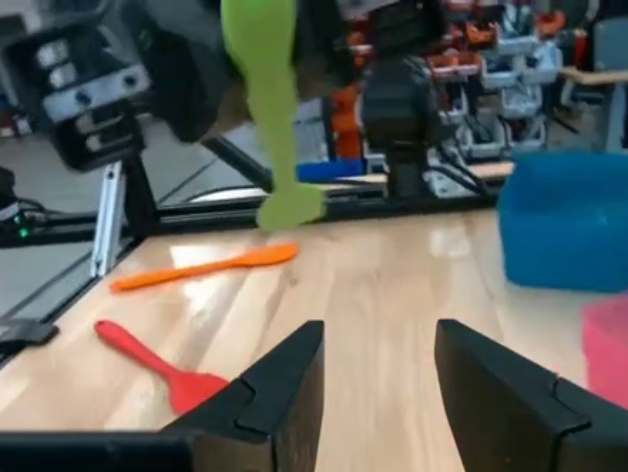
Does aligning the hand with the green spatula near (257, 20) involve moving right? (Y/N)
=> N.
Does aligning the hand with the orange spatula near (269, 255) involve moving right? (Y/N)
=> N.
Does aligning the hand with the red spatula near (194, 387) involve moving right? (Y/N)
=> N.
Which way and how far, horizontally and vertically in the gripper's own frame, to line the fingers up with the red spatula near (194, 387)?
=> Aligning the claw with the red spatula near (194, 387) in the tool frame takes 11.3 centimetres to the left and 14.9 centimetres down.
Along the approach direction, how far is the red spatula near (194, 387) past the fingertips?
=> Counting only the direction the gripper points, the red spatula near (194, 387) is ahead of the jaw tips by 18.6 centimetres.
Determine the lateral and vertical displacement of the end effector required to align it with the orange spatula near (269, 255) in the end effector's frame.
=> In the gripper frame, pointing the fingers straight at the orange spatula near (269, 255) calls for a shift of 8.5 centimetres to the left and 12.4 centimetres down.
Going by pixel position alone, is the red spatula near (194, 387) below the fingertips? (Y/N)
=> Y.
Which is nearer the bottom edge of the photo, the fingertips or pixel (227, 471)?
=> Pixel (227, 471) is closer to the bottom edge than the fingertips.
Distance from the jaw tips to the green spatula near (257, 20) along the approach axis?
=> Moving straight along its axis, the tool tip reaches the level of the green spatula near (257, 20) after 4.5 centimetres.
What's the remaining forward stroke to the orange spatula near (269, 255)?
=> The along-axis distance from the fingertips to the orange spatula near (269, 255) works out to 39.5 centimetres.
